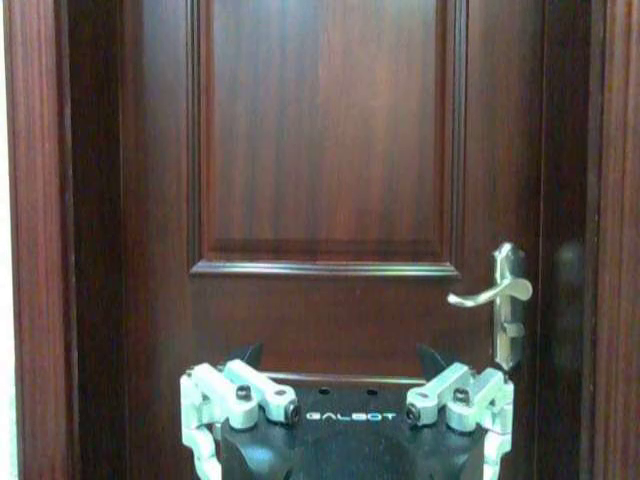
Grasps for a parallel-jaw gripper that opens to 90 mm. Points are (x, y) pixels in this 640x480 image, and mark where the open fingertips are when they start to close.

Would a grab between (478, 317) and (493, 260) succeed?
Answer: Yes

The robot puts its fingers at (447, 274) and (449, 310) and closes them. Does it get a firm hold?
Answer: No

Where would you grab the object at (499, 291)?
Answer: [[481, 275], [483, 306]]

